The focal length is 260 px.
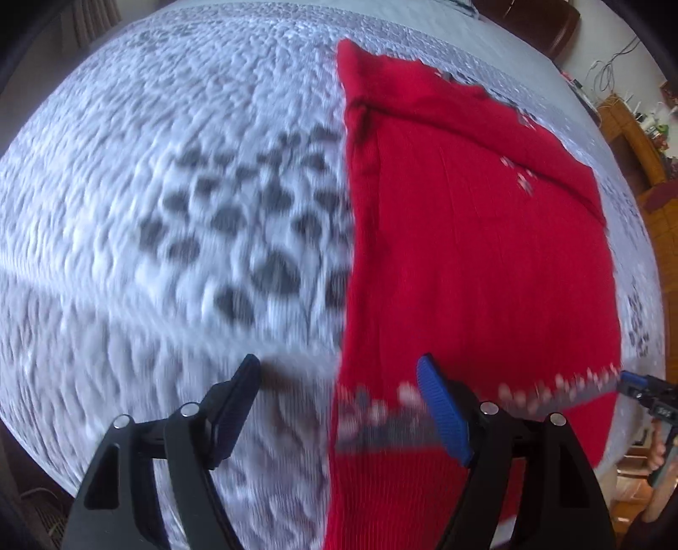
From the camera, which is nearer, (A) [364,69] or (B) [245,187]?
(B) [245,187]

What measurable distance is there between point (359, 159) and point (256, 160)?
0.250 ft

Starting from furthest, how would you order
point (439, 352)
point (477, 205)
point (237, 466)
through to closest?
1. point (477, 205)
2. point (439, 352)
3. point (237, 466)

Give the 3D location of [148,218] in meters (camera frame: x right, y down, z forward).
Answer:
(-0.122, -0.045, 0.131)

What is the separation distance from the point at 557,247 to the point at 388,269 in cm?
23.5

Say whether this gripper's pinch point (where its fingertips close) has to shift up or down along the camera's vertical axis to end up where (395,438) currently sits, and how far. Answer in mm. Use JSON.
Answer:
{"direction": "down", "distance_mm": 50}

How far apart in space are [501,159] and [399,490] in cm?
33.3

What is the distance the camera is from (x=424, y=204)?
0.589ft

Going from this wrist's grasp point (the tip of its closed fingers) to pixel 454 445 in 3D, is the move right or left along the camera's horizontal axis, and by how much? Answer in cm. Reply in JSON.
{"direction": "right", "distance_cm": 4.0}

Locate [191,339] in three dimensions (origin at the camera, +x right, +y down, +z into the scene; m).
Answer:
(-0.079, 0.028, 0.123)

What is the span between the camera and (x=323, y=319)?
0.14 m

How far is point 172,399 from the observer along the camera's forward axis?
111 millimetres

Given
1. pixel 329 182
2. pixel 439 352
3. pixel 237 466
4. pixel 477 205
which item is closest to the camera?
pixel 237 466

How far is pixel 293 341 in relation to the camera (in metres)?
0.14

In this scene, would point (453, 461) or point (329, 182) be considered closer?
point (453, 461)

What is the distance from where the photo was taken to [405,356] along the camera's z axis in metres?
0.14

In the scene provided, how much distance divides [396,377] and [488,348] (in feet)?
0.24

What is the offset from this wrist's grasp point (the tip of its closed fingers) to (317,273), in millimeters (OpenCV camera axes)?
(-12, -43, 19)

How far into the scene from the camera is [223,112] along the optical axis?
0.560 ft

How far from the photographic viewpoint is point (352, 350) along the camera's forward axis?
0.14m

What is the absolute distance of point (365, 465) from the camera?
119mm

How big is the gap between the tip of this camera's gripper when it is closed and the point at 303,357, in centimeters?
1.9

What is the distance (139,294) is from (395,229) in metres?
0.17

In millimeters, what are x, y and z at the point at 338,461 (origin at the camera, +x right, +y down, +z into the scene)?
(0, 94, 119)

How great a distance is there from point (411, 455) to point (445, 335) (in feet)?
0.25

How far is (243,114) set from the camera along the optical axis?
175mm

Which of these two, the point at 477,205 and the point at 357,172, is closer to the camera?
the point at 357,172
